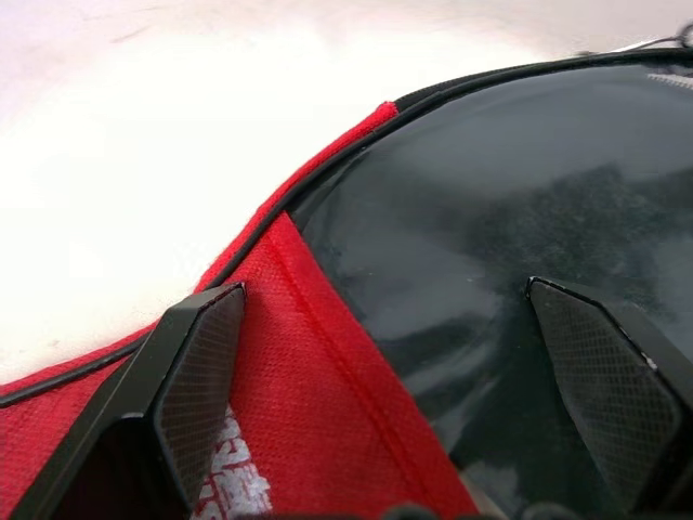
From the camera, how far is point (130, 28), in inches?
~7.6 in.

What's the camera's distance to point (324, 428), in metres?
~0.088 m.

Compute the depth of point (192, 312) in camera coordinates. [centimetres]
~7.7 cm.

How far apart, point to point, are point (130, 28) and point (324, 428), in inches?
~7.9 in.

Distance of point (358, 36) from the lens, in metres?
~0.182 m.

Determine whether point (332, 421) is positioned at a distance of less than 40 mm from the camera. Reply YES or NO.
NO.

